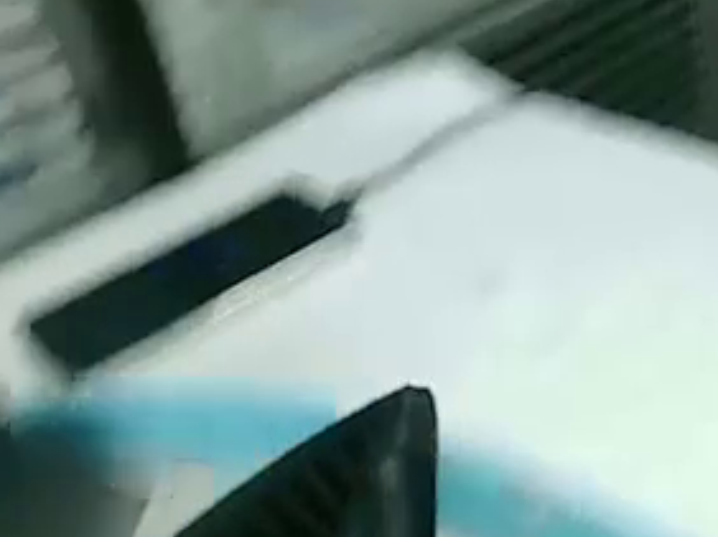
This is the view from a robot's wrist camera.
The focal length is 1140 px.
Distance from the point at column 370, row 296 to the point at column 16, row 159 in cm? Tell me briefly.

I get 31.7 cm.

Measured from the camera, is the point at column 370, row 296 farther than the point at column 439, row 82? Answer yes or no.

no

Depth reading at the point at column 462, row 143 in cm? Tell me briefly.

It's 64.9 cm away.

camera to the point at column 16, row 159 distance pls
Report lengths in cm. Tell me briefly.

Close to 76.2 cm.

